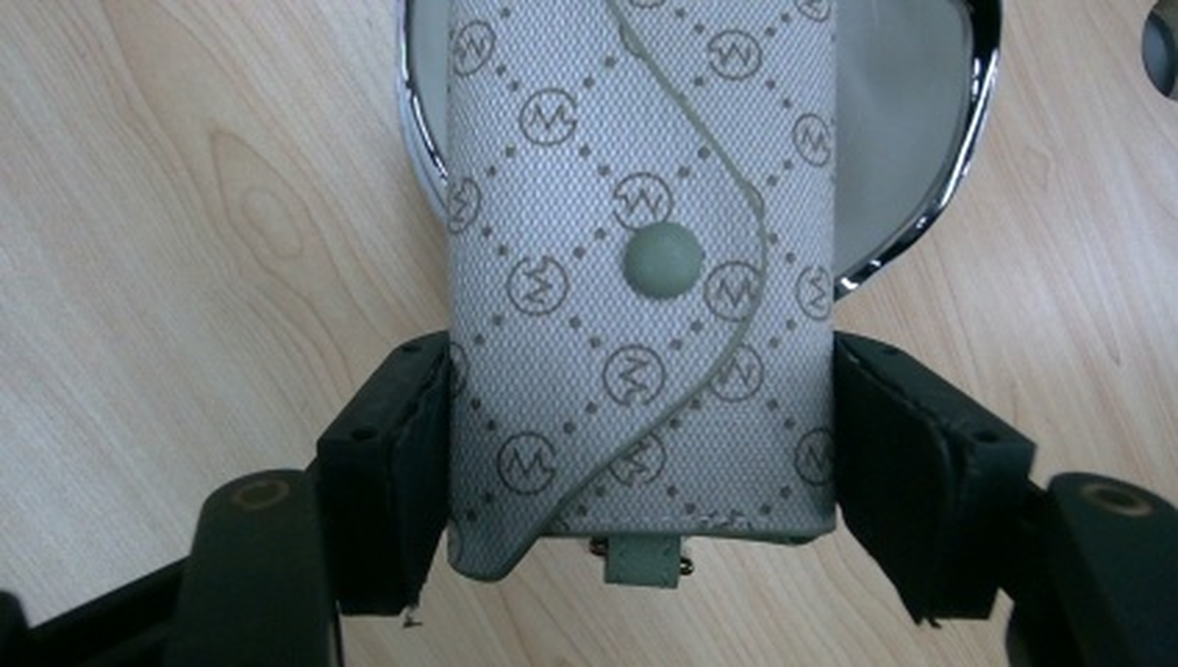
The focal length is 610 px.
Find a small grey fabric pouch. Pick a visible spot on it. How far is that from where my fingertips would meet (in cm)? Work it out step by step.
Where the fingertips would meet: pixel (635, 368), depth ≈ 11.2 cm
Small grey fabric pouch: pixel (640, 265), depth ≈ 8.3 cm
Ahead = object depth − fingertip depth = 8.3 − 11.2 = -2.9 cm
Right of the fingertips ≈ -0.2 cm
Down from the fingertips ≈ -1.6 cm
Straight-line distance = √(ahead² + right² + down²) = √((-2.9)² + (-0.2)² + (-1.6)²) = 3.3 cm
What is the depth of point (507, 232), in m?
0.084
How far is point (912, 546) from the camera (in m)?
0.073
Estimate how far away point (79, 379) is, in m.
0.182
